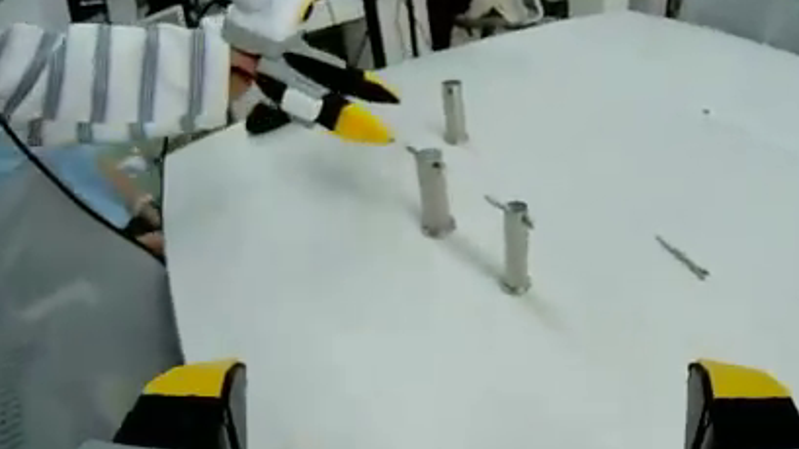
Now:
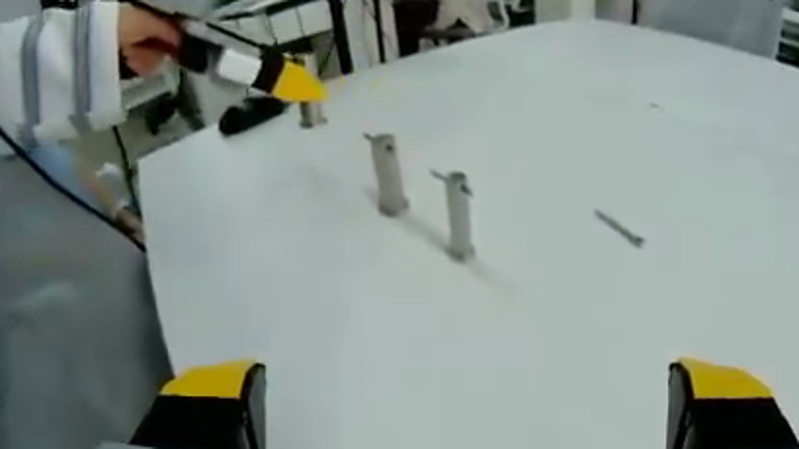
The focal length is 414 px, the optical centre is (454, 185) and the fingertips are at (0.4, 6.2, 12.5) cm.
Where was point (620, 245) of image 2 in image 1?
[685, 279]
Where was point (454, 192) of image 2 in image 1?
[513, 223]
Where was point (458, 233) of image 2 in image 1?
[515, 265]
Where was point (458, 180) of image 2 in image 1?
[518, 210]
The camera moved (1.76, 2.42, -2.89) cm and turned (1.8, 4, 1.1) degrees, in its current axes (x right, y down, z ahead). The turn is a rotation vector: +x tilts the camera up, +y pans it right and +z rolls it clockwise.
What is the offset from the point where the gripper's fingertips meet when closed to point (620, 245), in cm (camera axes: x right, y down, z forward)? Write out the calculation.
Same point in image 1: (685, 279)
Lens distortion: too large to triangulate
Depth by eye ≈ 28.3 cm
Right of the camera ≈ 12.1 cm
Down from the camera ≈ 4.4 cm
From the fingertips = (right, down, depth) - fingertips = (12.1, 4.4, 28.3) - (0.4, 6.2, 12.5) = (11.7, -1.8, 15.8) cm
Between the fingers? no
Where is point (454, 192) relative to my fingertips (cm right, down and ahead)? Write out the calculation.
Same point in image 1: (513, 223)
Lens distortion: small
Without the rotation = (513, 223) rotated by (-1.8, -4, -1.1) degrees = (485, 235)
Shift in y = 235 - 192 = 43 px
Pixels from centre = 235 - 185 = 50 px
Depth = (focal length * move down - pixels from centre * move ahead) / shift = (414 * 2.42 - 50 * (-2.89)) / 43 = (1001.88 - (-144.5)) / 43 = 1146.38 / 43 = 26.7 cm
Right of the camera = (x - centre x) * depth / focal length = (454 - 454) * 26.7 / 414 = 0.0 cm
Down from the camera = (y - centre y) * depth / focal length = (192 - 185) * 26.7 / 414 = 0.5 cm
From the fingertips = (right, down, depth) - fingertips = (0.0, 0.5, 26.7) - (0.4, 6.2, 12.5) = (-0.4, -5.7, 14.2) cm
Between the fingers? no
